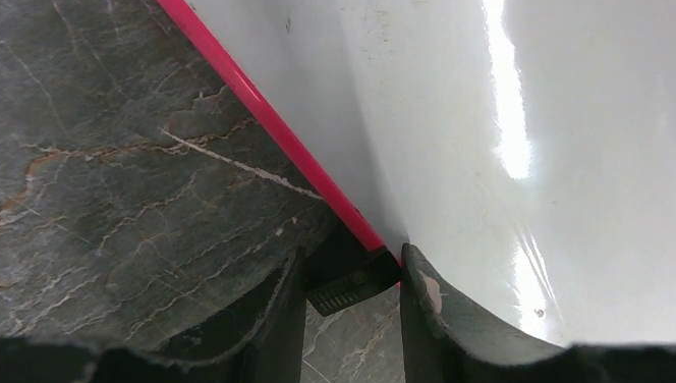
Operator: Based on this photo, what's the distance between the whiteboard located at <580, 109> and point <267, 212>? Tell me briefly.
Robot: Going straight from the whiteboard located at <580, 109> to point <267, 212> covers 130 millimetres.
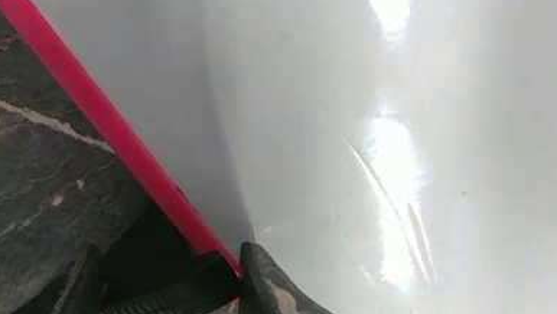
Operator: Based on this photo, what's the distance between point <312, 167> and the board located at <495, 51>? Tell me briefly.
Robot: Going straight from point <312, 167> to the board located at <495, 51> covers 55 millimetres.
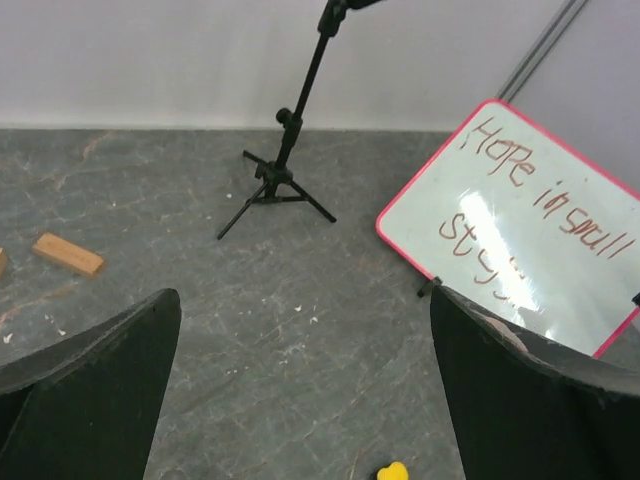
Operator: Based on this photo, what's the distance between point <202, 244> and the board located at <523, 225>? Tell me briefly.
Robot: Going straight from point <202, 244> to the board located at <523, 225> covers 453 millimetres.
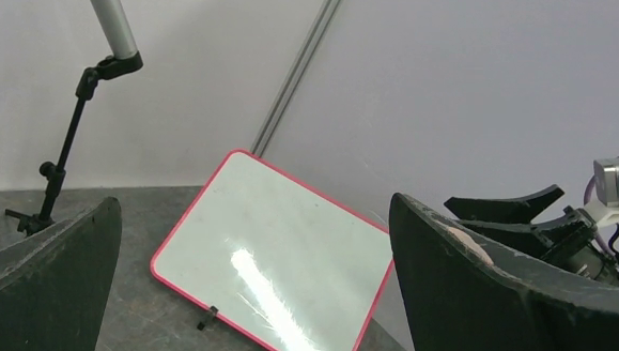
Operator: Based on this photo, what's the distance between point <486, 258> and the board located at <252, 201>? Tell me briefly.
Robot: Going straight from point <486, 258> to the board located at <252, 201> covers 726 millimetres.
